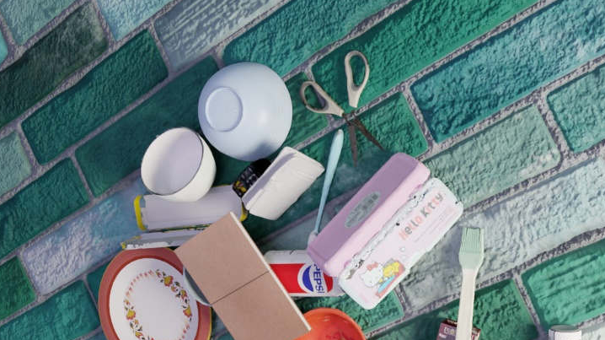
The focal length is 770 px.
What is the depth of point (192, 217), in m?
1.185
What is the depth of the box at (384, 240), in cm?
107.8
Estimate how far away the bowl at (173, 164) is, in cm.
120.0
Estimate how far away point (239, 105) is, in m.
1.119
